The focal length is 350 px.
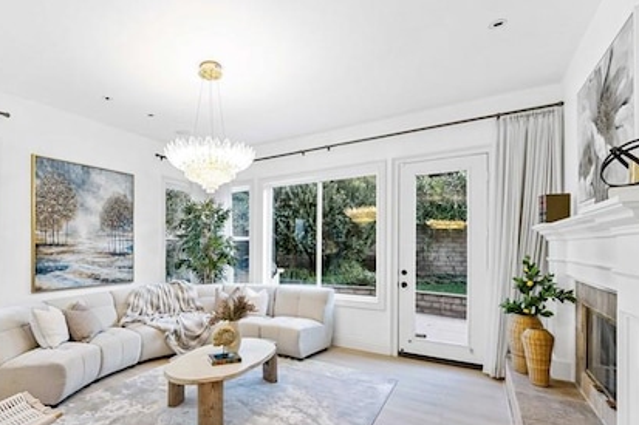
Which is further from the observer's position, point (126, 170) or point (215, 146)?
point (126, 170)

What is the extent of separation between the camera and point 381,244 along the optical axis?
4.71m

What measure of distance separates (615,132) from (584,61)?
1021 mm

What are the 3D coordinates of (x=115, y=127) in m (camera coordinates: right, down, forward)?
(-2.77, -1.13, 4.33)

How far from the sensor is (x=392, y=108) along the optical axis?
448 centimetres

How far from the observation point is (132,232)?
4.42 meters

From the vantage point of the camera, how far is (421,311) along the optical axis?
4465 millimetres

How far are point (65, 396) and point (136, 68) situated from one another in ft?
9.60

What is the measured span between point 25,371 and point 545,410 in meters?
3.83

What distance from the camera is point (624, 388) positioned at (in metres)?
1.80

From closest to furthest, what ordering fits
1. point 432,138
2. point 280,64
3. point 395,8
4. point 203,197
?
point 395,8
point 280,64
point 432,138
point 203,197

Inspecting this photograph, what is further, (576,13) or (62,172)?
(62,172)

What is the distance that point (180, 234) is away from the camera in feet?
17.2

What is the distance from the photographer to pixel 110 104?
365 centimetres

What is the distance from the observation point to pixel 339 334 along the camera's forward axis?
186 inches

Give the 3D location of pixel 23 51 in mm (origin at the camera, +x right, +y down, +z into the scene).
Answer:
(-2416, -1312, 2547)

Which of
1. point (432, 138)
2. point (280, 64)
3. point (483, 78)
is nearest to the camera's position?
point (280, 64)

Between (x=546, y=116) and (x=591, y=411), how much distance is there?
2.62 m

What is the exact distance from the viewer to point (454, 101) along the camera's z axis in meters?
4.38

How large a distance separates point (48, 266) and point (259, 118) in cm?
306

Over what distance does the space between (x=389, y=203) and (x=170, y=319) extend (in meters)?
3.14

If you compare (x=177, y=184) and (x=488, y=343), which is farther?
(x=177, y=184)

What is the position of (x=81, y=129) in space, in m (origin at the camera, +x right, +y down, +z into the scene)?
(-2.96, -1.03, 3.89)
